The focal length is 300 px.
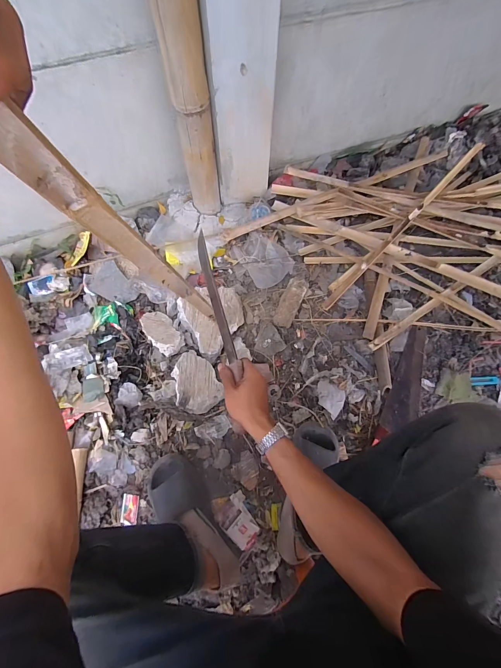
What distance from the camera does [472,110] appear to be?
110.2 centimetres

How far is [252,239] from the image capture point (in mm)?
1008

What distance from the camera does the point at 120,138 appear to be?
806 millimetres

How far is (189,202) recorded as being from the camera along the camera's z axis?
1.016 metres

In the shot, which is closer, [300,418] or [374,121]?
[300,418]

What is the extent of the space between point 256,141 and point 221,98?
0.160 meters

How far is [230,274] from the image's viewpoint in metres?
0.986

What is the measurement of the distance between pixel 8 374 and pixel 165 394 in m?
0.656

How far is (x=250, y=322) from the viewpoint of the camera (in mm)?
918

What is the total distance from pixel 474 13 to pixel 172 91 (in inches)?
33.36

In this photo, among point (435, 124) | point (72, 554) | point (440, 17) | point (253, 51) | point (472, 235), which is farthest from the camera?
point (435, 124)

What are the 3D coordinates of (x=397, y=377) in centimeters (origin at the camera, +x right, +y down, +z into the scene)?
(41.5, 12.2, 83.8)

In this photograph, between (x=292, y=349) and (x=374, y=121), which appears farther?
(x=374, y=121)

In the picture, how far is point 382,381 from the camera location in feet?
2.714

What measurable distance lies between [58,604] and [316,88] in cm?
117.8

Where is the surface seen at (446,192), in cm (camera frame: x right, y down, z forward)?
(69.1, -49.7, 104.0)

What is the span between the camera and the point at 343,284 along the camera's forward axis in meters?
0.911

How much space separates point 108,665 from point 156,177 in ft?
3.537

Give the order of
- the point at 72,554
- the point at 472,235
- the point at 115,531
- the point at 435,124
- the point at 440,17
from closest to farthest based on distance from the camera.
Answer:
1. the point at 72,554
2. the point at 115,531
3. the point at 440,17
4. the point at 472,235
5. the point at 435,124

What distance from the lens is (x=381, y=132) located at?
3.563ft

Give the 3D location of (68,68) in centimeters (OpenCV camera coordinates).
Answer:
(-39.7, -57.8, 64.4)

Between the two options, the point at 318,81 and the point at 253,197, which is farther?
the point at 253,197

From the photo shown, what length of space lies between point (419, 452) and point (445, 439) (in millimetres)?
39
